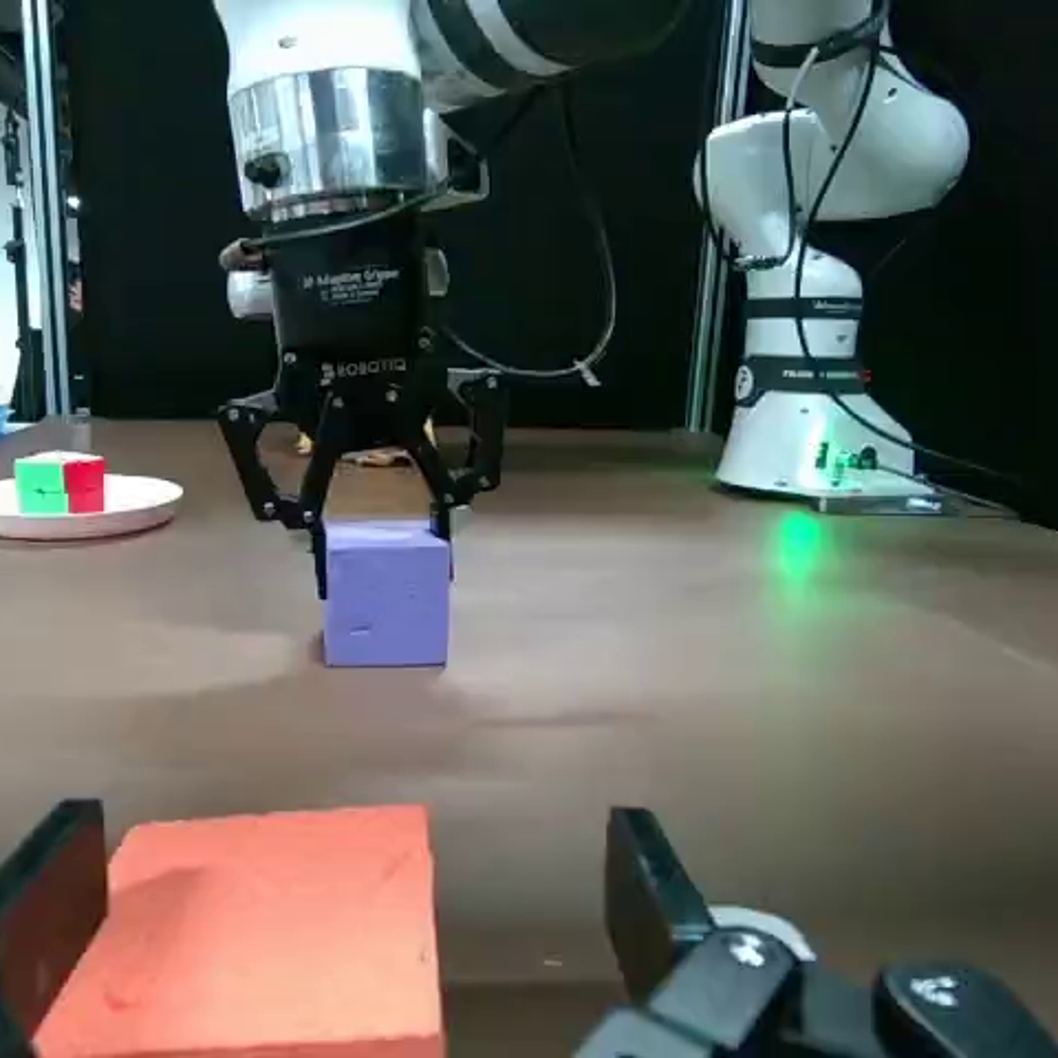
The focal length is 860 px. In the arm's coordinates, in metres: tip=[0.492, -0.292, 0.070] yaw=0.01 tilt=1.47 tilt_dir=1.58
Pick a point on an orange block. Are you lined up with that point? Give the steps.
Orange block: pixel (263, 940)
Going straight down, the gripper lands at: (362, 858)
Offset right in the image ≈ -0.014 m
Offset up in the image ≈ -0.022 m
Image right, in the arm's axes = (cos(yaw), sin(yaw)) = (cos(0.01), sin(0.01)) = (1.000, 0.010)
Image up, in the arm's axes = (-sin(yaw), cos(yaw)) = (-0.010, 1.000)
Move = offset right * image right + offset up * image up = -0.014 * (1.000, 0.010) + (-0.022) * (-0.010, 1.000) = (-0.014, -0.022) m
Target = tip + move = (0.492, -0.292) + (-0.014, -0.022) = (0.478, -0.314) m
Length of the move = sqrt((-0.014)^2 + (-0.022)^2) = 0.026 m
Lined up (within 0.02 m)? 0.026 >= 0.02, so no
